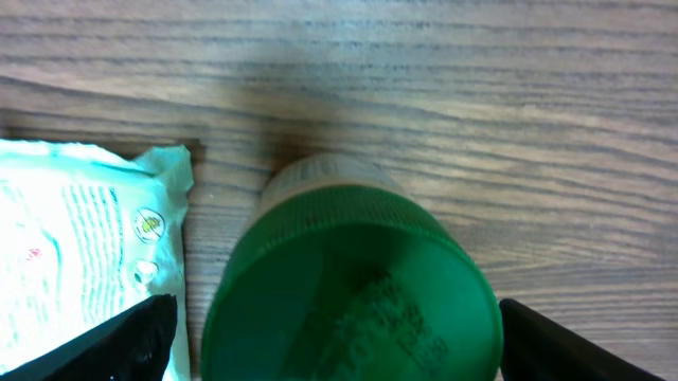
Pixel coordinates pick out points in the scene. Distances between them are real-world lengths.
**Question:** Please estimate how far pixel (46, 203) lies from pixel (19, 197).
**Answer:** 0.008 metres

**Question:** Could you estimate how far pixel (46, 203) is from the camera?
**Answer:** 0.116 metres

**Question:** Could you estimate how far pixel (479, 253) is from the camera?
**Answer:** 0.162 metres

**Question:** What's the camera's distance to pixel (137, 96)?
**Answer:** 0.134 metres

